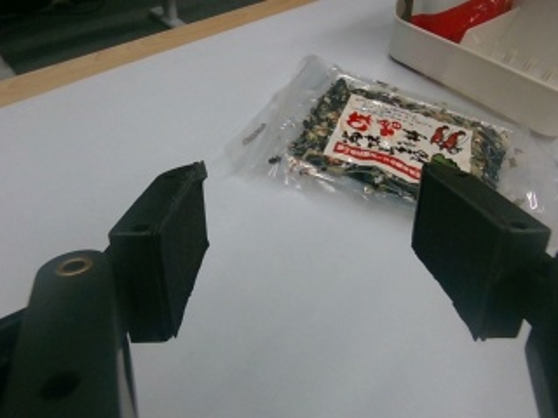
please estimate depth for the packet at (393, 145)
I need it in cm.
About 32.4 cm.
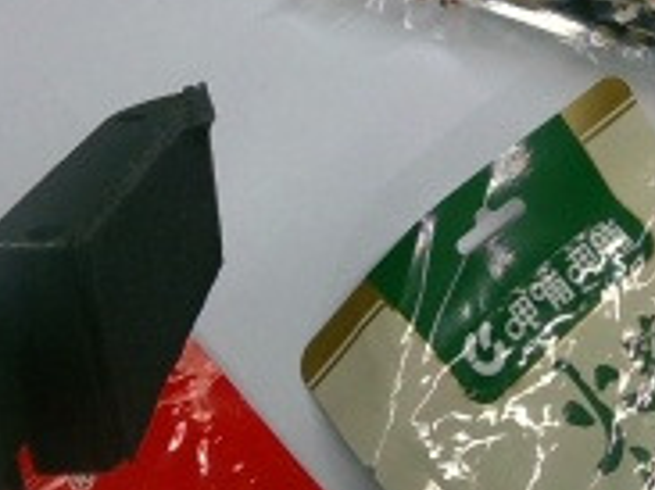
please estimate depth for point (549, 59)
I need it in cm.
About 24.9 cm.
